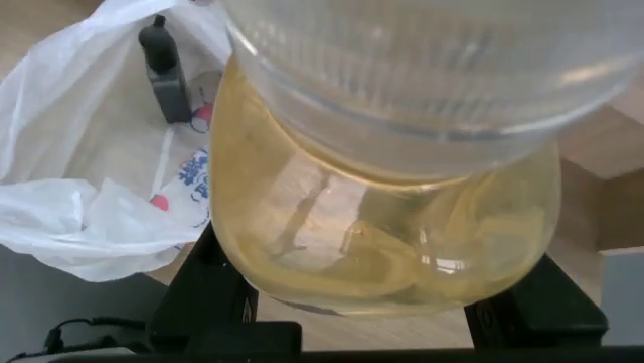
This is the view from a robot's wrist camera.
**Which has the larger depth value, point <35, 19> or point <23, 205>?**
Point <35, 19>.

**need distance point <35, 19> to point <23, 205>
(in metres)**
0.225 metres.

